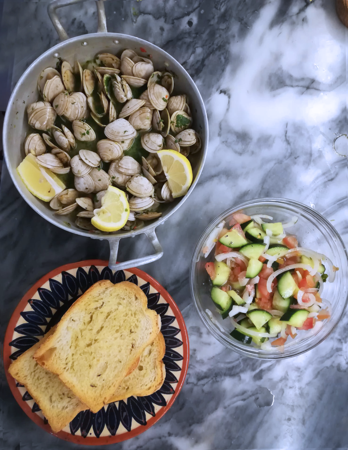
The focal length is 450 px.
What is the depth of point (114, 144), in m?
0.593
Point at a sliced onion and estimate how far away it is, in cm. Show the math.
Location: (252, 332)
Opposite edges: (231, 321), (274, 337)
Size in pixels = √((274 − 231)² + (337 − 321)²) = 46 px
True size ≈ 6.4 cm
Distance from the camera = focal length × true size / size in pixels = 450 × 6.4 / 46 = 62.6 cm
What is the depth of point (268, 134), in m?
0.677
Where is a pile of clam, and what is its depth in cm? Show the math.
Location: (120, 129)
Opposite edges: (95, 57), (126, 229)
Size in pixels = √((126 − 95)² + (229 − 57)²) = 175 px
True size ≈ 23.2 cm
Distance from the camera = focal length × true size / size in pixels = 450 × 23.2 / 175 = 59.7 cm
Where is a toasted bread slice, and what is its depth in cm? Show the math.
Location: (100, 340)
Opposite edges: (67, 385), (139, 288)
Size in pixels = √((139 − 67)² + (385 − 288)²) = 121 px
True size ≈ 16.6 cm
Distance from the camera = focal length × true size / size in pixels = 450 × 16.6 / 121 = 61.7 cm
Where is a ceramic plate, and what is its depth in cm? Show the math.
Location: (52, 311)
Opposite edges: (40, 280), (155, 422)
Size in pixels = √((155 − 40)² + (422 − 280)²) = 183 px
True size ≈ 25.6 cm
Distance from the camera = focal length × true size / size in pixels = 450 × 25.6 / 183 = 63.0 cm
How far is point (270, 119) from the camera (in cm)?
67.7
